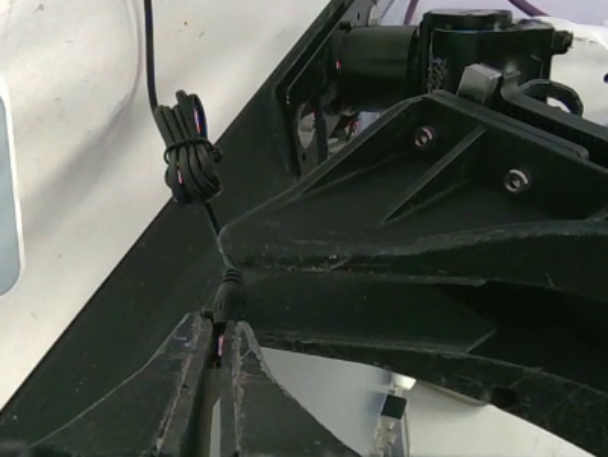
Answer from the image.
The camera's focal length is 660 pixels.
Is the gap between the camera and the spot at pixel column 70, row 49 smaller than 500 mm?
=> yes
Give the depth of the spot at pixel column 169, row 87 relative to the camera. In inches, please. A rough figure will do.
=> 12 in
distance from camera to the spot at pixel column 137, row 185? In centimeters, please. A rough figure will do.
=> 30 cm
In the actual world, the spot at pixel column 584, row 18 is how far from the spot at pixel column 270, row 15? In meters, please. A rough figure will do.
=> 0.46 m
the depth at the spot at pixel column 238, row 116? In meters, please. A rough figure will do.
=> 0.38 m
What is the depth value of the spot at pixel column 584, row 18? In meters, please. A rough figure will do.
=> 0.72 m
